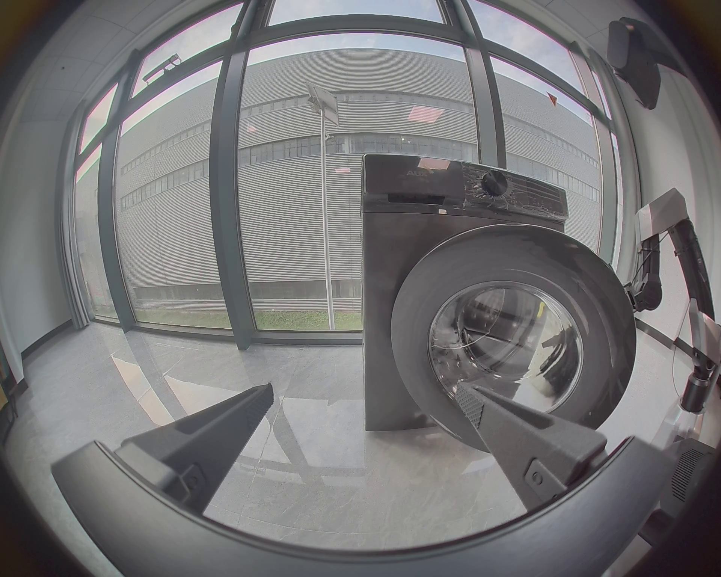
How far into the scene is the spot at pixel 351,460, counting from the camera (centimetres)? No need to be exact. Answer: About 50 centimetres
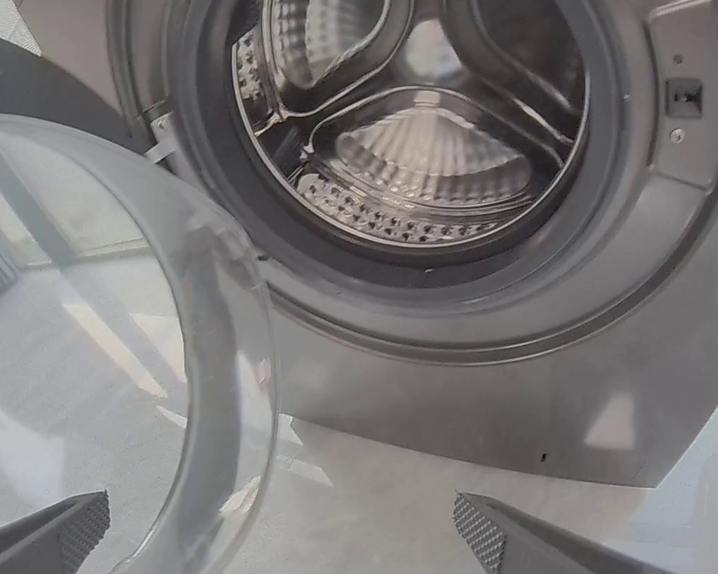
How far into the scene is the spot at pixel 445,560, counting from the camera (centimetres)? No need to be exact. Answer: About 40 centimetres
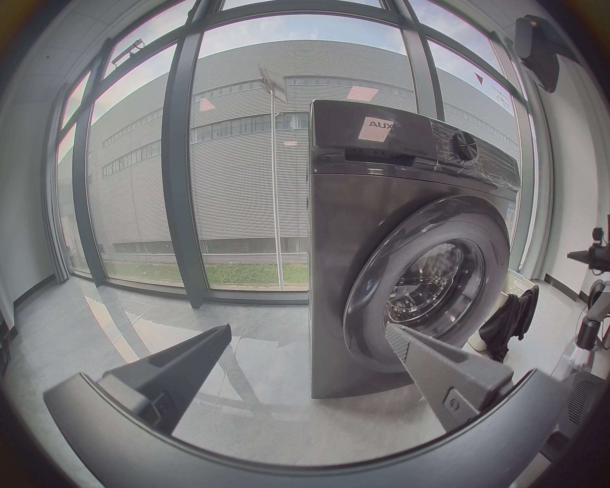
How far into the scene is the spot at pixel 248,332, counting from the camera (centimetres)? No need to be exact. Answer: About 79 centimetres
